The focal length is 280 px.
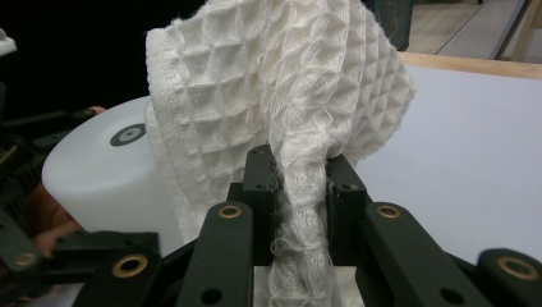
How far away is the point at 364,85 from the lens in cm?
10.0

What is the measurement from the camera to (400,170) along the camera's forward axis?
0.244m

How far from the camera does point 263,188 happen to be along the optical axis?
0.256ft

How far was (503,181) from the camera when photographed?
217mm

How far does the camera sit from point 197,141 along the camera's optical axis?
9.9 cm

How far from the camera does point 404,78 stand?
134 millimetres

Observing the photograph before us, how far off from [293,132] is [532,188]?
0.226 meters

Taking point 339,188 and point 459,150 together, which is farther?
point 459,150

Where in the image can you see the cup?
(105, 173)

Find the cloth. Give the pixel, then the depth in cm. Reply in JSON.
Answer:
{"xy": [281, 101], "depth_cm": 9.3}

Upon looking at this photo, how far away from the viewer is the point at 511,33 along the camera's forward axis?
126.6 centimetres

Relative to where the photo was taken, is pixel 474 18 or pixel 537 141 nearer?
pixel 537 141

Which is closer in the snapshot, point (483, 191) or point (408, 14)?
point (483, 191)

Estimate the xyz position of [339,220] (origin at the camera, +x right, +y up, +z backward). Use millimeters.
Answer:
(19, -19, -77)

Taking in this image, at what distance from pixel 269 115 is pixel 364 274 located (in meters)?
0.058

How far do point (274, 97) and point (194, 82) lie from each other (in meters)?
0.027

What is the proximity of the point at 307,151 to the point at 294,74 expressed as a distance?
0.026m

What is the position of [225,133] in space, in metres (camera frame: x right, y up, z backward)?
(-0.016, 0.007, -0.102)

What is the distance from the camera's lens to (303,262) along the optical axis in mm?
77
